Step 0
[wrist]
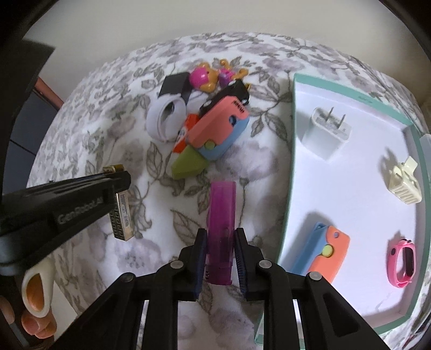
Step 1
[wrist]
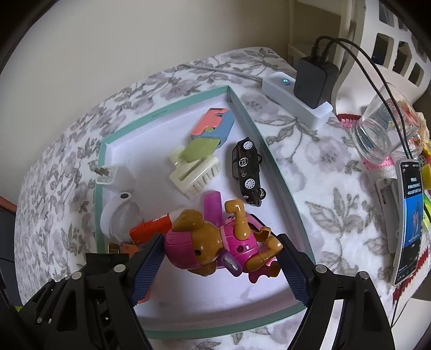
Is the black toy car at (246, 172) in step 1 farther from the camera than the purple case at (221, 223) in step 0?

yes

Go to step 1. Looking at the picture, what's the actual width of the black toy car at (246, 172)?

about 28 millimeters

